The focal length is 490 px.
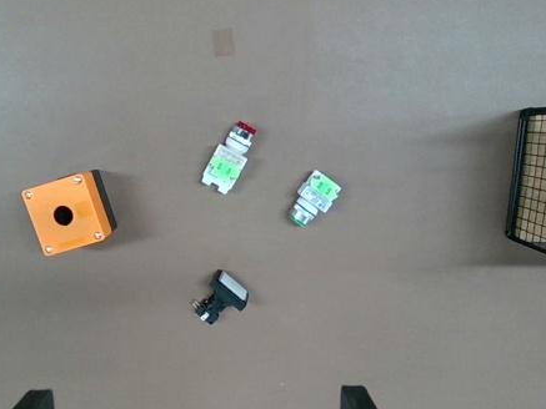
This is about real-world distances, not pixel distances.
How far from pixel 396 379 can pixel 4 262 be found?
1.729ft

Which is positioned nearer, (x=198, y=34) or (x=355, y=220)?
(x=198, y=34)

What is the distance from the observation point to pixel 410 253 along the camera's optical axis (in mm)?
617

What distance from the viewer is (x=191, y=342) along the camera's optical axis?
61.3 cm

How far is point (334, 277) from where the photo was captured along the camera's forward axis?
2.015 feet

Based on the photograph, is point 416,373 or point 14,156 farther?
point 416,373

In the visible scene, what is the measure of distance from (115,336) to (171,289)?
97 mm

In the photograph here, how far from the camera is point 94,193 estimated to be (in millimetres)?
522

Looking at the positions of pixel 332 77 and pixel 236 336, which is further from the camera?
pixel 236 336

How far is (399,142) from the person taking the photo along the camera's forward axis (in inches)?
23.33

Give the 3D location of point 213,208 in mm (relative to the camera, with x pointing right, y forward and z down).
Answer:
(-74, 587, 6)

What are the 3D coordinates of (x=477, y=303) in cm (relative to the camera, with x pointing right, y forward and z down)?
(26.0, 63.6, 12.7)

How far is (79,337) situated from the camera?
0.600m

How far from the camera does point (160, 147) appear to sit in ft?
1.866

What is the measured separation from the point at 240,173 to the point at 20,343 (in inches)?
14.17

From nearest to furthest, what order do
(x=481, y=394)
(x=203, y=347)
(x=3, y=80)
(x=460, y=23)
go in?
(x=3, y=80) < (x=460, y=23) < (x=203, y=347) < (x=481, y=394)

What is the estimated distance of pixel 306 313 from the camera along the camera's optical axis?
0.620 m

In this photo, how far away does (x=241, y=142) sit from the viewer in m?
0.551

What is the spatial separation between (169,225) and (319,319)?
0.225m

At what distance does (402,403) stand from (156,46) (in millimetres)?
551

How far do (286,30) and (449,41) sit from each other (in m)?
0.188

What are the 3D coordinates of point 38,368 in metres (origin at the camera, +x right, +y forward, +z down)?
(-0.307, 0.602, 0.215)

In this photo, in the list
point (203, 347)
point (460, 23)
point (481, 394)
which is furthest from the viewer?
point (481, 394)
